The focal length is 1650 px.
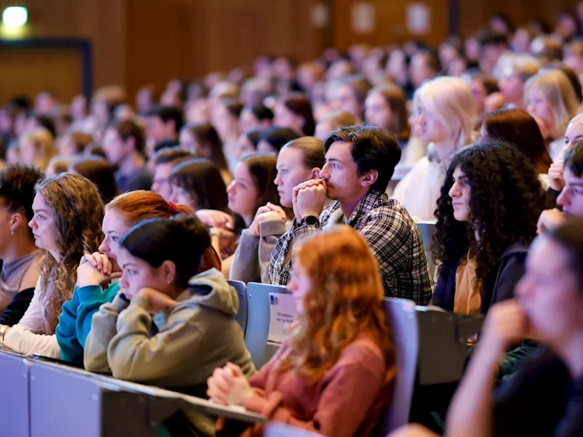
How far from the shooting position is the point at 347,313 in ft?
14.1

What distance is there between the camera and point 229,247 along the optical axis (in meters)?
7.56

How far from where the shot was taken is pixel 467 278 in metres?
5.55

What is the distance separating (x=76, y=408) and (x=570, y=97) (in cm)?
471

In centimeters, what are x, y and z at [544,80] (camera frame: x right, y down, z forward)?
(134, -73, 875)

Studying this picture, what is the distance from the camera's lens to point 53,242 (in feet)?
20.7

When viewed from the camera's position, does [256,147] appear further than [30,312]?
Yes

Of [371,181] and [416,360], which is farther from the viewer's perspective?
[371,181]

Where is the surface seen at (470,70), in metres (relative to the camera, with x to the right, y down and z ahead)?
(1.46, -1.21, 13.50)

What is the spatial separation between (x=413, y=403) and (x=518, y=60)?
7634 millimetres

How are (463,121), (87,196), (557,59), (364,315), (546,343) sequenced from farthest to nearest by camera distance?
(557,59) > (463,121) > (87,196) > (364,315) > (546,343)

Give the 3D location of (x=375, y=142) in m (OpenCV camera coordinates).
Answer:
(0.30, -0.28, 5.96)

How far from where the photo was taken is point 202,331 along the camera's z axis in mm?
4752

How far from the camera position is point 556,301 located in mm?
3382

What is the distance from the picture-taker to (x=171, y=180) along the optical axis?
7813 millimetres

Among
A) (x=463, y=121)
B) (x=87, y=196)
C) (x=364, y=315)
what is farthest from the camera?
(x=463, y=121)

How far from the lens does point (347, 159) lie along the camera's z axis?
5.94 m

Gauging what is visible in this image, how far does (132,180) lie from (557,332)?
717 cm

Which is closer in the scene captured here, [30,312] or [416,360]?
[416,360]

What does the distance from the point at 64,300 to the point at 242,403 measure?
189 cm

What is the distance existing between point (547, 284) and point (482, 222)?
6.34 ft

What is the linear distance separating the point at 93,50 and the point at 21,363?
17.4m

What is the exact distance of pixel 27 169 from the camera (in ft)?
23.9
